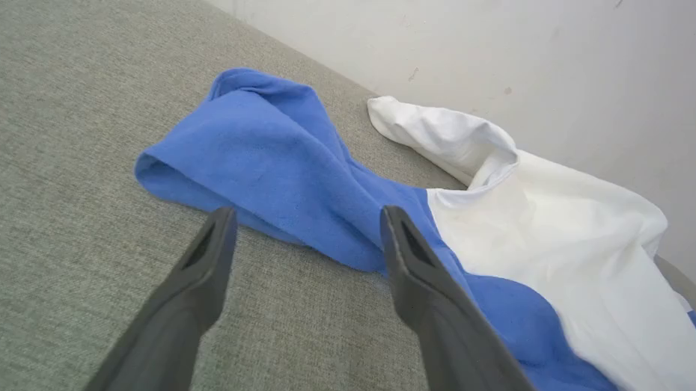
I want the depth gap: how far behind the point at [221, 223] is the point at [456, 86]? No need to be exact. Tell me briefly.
Around 42 centimetres, I think.
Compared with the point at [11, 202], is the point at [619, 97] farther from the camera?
Yes.
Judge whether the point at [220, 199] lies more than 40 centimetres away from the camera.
No.
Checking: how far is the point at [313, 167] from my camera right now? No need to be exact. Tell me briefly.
Looks like 16 centimetres.
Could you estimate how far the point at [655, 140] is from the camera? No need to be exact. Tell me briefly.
Estimated at 55 centimetres.
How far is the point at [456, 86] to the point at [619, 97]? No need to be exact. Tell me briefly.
22 centimetres
